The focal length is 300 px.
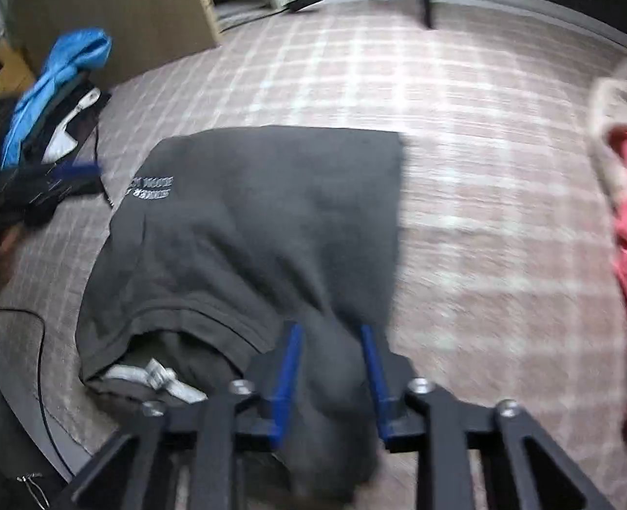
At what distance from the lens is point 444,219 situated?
18.4cm

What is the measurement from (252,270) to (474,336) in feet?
0.441

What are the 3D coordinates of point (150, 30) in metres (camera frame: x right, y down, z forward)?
(-0.265, -0.352, 0.321)

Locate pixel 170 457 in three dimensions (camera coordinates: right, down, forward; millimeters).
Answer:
(-37, 50, 56)

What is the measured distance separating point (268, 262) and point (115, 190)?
0.238m

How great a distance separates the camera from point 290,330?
0.372ft

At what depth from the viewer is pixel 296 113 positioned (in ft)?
0.820

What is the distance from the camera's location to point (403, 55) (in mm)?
256

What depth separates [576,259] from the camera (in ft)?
0.493

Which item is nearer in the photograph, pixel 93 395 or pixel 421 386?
pixel 421 386

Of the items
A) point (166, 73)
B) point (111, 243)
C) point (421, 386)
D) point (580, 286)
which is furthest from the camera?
point (166, 73)

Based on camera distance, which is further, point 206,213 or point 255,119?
point 255,119

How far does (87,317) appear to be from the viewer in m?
0.184

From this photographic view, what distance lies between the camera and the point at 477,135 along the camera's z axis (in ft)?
0.662

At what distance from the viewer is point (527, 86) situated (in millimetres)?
210

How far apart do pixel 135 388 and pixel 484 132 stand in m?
0.315

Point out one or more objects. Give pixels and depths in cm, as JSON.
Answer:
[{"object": "plaid-covered bed", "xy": [451, 131], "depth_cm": 20.8}, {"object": "grey shirt", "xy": [256, 219], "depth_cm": 16.7}, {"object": "pale collar tag", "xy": [158, 375], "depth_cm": 14.9}]

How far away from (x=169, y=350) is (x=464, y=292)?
0.584ft
